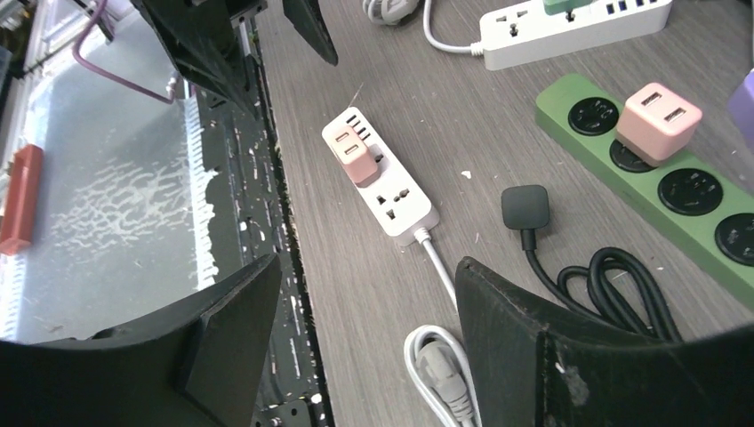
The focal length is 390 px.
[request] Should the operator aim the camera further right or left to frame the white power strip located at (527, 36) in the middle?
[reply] right
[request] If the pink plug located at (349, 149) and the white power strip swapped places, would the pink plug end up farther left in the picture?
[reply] no
